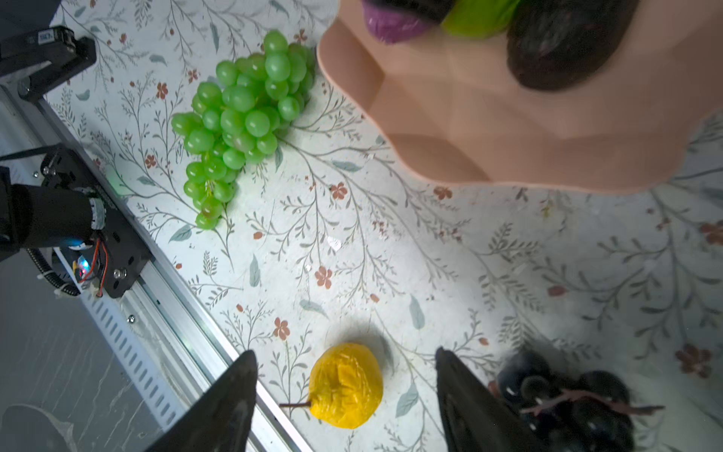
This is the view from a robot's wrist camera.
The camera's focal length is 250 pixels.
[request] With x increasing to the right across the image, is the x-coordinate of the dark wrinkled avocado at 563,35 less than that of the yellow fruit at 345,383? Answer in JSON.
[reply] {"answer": "no"}
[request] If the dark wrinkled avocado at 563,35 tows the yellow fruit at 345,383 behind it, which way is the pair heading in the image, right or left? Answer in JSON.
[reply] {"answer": "right"}
